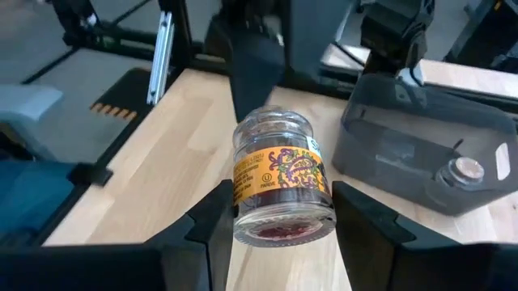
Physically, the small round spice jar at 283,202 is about 6.1 centimeters in length.
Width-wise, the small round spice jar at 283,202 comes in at 3.7 centimeters.
